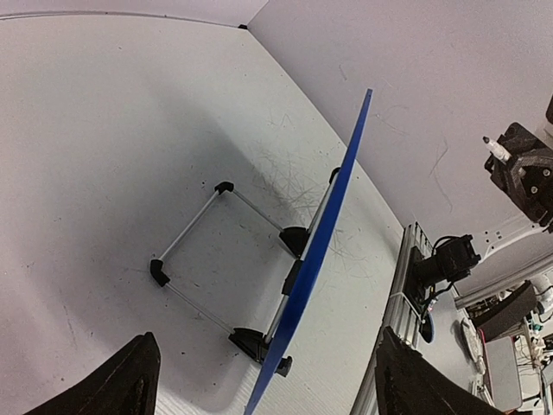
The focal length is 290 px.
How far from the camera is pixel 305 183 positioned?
0.50m

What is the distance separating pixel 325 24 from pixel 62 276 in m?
0.78

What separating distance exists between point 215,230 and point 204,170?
82 millimetres

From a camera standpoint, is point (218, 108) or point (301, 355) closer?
point (301, 355)

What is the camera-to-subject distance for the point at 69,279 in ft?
0.64

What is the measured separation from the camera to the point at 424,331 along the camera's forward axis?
20.25 inches

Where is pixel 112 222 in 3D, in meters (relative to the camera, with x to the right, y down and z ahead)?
(-0.145, 0.019, 0.247)

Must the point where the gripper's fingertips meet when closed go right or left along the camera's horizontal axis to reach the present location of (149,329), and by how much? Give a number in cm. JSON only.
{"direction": "left", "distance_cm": 10.2}

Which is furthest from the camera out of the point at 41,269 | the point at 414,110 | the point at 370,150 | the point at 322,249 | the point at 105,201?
the point at 370,150

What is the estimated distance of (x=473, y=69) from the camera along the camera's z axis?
535 millimetres

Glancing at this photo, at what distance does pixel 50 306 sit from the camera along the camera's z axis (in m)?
0.17

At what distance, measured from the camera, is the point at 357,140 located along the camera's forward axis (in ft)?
0.56

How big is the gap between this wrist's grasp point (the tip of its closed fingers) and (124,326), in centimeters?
17.2

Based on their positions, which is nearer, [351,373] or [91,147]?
[91,147]

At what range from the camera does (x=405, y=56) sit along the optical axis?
0.61 metres

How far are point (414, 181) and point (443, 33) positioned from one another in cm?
38.7

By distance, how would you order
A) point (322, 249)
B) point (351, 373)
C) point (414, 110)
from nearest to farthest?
1. point (322, 249)
2. point (351, 373)
3. point (414, 110)

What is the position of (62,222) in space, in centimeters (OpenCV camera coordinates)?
(-17.9, 1.8, 21.2)

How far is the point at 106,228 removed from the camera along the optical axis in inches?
9.44

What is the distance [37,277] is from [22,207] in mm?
63

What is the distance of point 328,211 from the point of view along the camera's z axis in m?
0.11

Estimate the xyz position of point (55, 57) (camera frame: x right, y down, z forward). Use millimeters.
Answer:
(-273, -185, 276)

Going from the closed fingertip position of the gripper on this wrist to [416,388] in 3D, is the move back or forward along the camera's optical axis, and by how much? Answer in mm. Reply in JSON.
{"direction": "back", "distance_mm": 28}

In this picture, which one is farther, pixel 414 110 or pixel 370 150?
pixel 370 150

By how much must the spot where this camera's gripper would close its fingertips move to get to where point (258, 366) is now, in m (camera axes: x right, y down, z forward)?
(-0.011, 0.114, 0.173)

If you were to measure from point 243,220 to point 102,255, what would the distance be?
0.18 metres

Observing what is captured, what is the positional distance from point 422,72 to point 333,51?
0.778 ft
